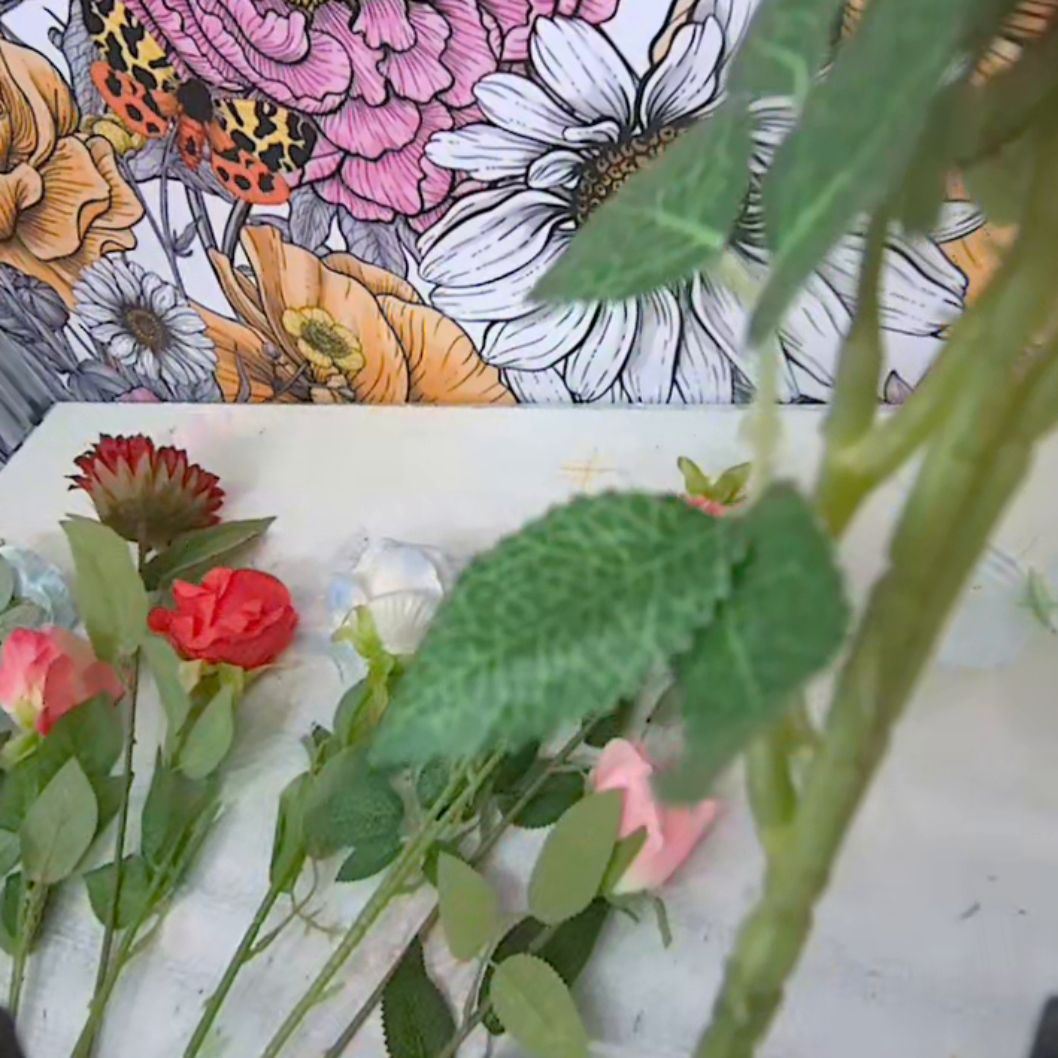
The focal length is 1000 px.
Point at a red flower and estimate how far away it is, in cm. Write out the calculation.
Pixel: (233, 621)
Edges: (175, 607), (296, 627)
Span in pixels = sqrt((296 - 175)**2 + (627 - 607)**2) = 123 px
True span ~ 6.7 cm
Distance from the camera = focal length * true span / span in pixels = 1000 * 6.7 / 123 = 54.5 cm
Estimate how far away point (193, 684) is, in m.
0.548
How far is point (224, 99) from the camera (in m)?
0.602
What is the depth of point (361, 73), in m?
0.559
